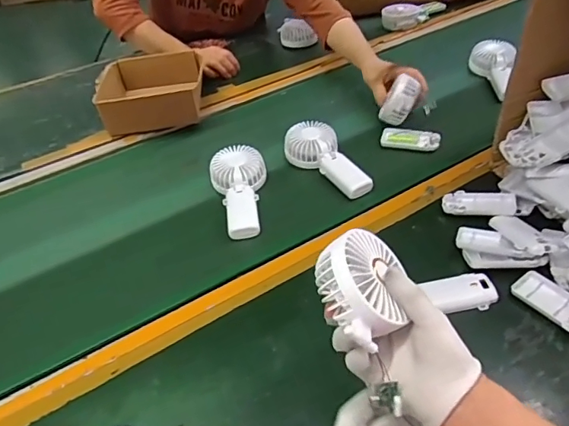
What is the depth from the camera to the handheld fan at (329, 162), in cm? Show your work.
Edges: (286, 132), (373, 184)
Physical size parallel to the image plane ≈ 16.5 cm
Size in the image = √((373 − 286)² + (184 − 132)²) = 101 px
Focal length ≈ 480 px
Distance = focal length × physical size / size in the image = 480 × 16.5 / 101 = 78.4 cm
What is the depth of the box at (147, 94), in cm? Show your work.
Edges: (93, 98), (201, 98)
Physical size parallel to the image plane ≈ 21.9 cm
Size in the image = 201 − 93 = 108 px
Distance = focal length × physical size / size in the image = 480 × 21.9 / 108 = 97.3 cm
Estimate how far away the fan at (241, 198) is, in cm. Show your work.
Edges: (229, 146), (258, 235)
Physical size parallel to the image plane ≈ 14.4 cm
Size in the image = √((258 − 229)² + (235 − 146)²) = 94 px
Distance = focal length × physical size / size in the image = 480 × 14.4 / 94 = 73.5 cm
